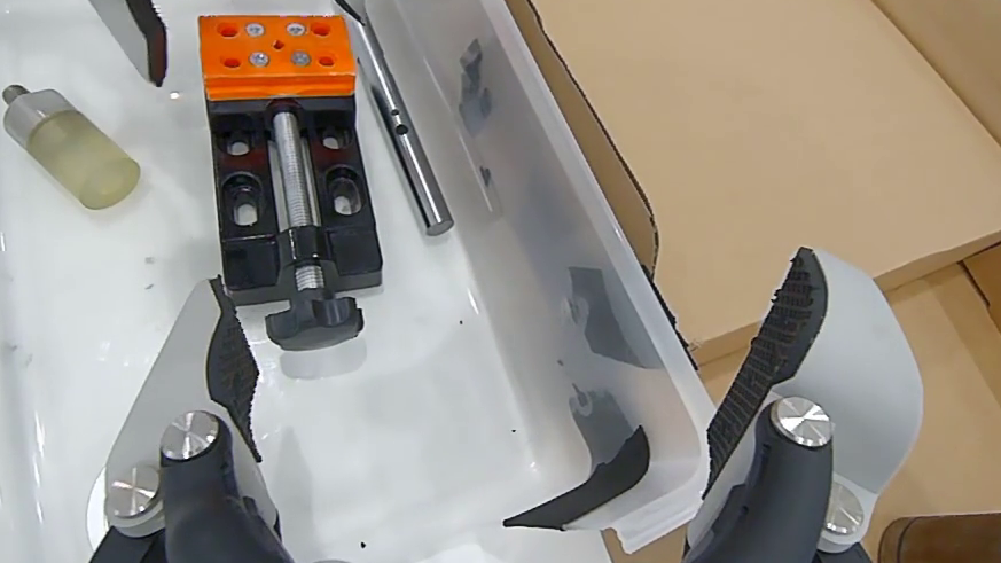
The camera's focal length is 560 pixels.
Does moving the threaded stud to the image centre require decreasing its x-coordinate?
no
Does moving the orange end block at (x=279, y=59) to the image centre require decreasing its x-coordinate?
no
